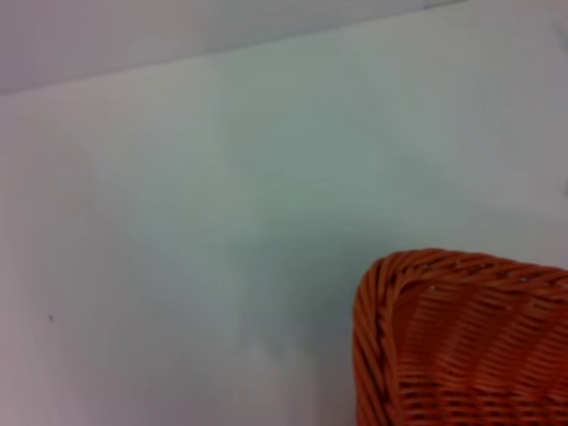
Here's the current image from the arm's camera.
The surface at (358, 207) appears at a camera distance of 13.8 inches.
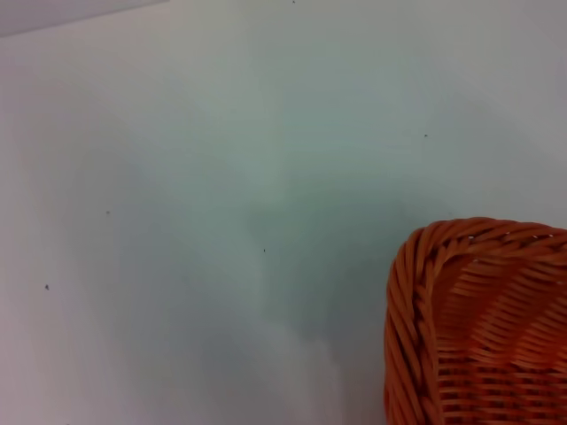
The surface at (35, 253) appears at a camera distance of 9.9 inches.
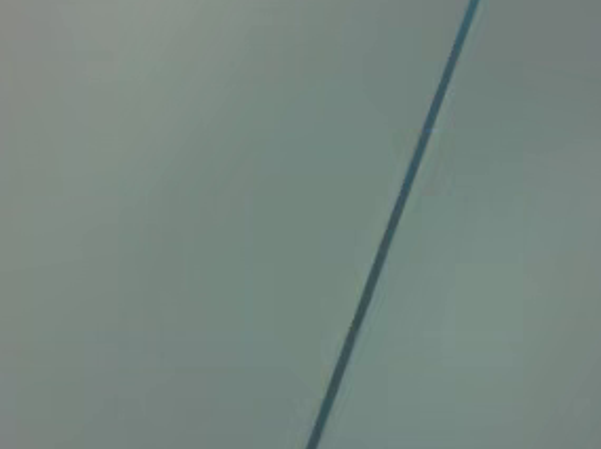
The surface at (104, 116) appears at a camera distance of 20.9 inches.
